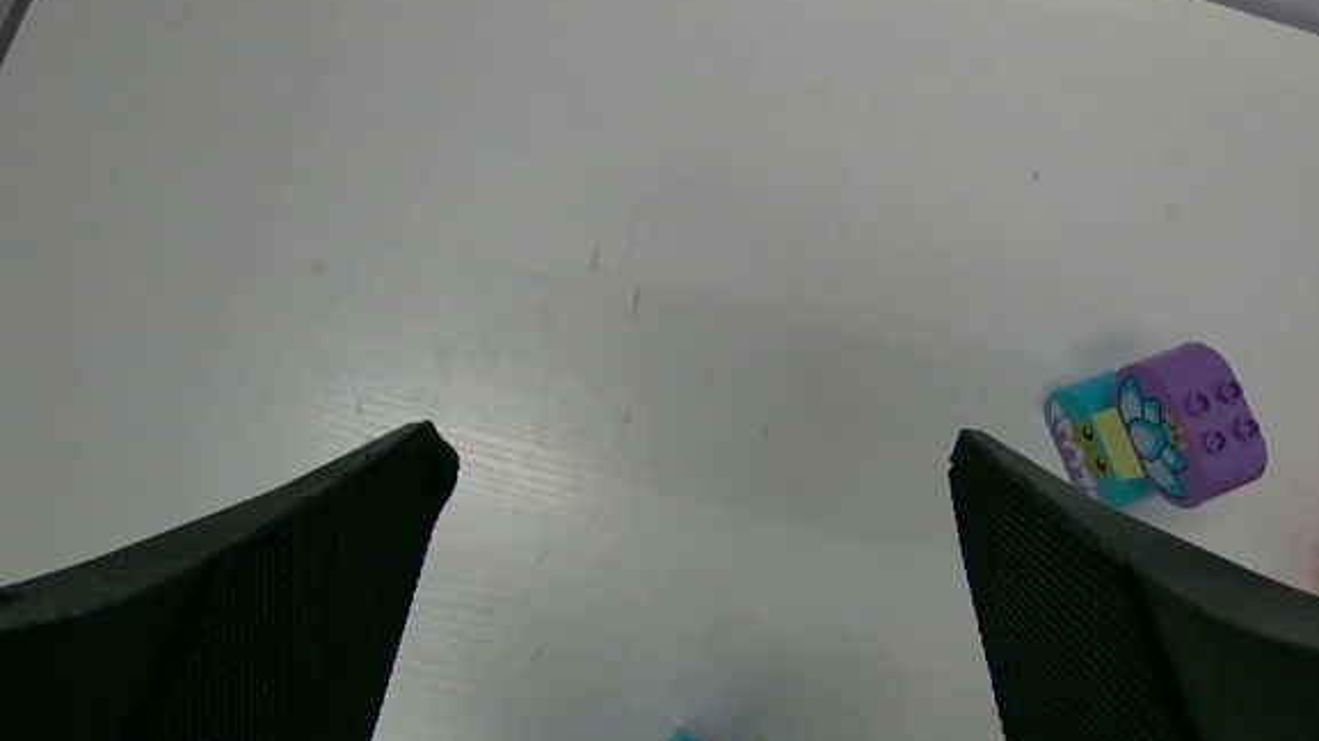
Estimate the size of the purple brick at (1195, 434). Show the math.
Actual size ≈ 5.8 cm
Edge pixels: (1160, 356), (1221, 492)
Apparent size = √((1221 - 1160)² + (492 - 356)²) = 149 px
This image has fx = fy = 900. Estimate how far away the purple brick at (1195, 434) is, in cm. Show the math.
Depth = focal length · actual size / apparent size = 900 · 5.8 / 149 = 35.0 cm
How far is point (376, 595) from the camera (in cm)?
12.4
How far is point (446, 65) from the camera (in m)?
0.43
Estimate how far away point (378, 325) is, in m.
0.40
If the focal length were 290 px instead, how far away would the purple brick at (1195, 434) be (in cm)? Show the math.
Depth = focal length · actual size / apparent size = 290 · 5.8 / 149 = 11.3 cm
